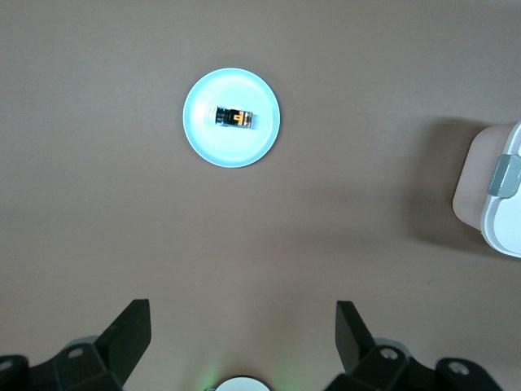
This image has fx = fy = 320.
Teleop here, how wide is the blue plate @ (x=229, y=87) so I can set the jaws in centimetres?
18.4cm
